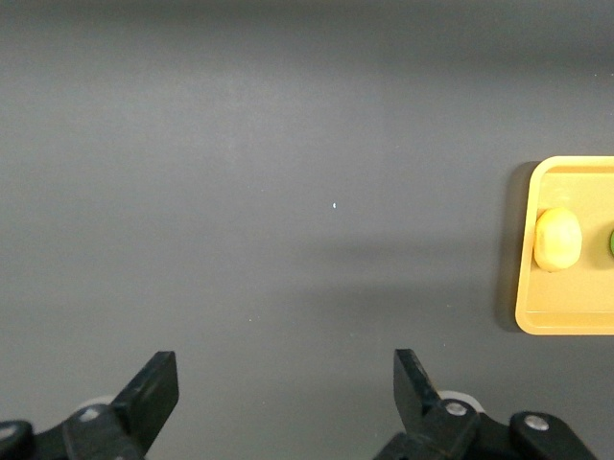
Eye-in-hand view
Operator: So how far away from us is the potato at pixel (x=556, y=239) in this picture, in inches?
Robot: 19.8 inches
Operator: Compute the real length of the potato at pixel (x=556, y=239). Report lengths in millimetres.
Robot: 87 millimetres
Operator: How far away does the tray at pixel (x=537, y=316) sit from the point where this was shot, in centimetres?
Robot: 57.0 centimetres
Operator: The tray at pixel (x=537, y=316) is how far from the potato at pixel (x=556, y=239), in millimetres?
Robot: 139 millimetres
